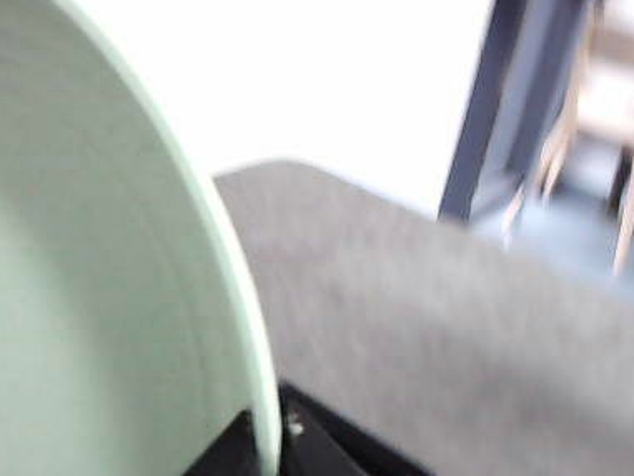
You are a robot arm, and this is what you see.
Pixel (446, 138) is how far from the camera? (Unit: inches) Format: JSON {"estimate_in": 64.8}
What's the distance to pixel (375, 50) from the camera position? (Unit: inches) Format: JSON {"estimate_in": 48.9}
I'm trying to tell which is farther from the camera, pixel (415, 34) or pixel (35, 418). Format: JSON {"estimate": "pixel (415, 34)"}
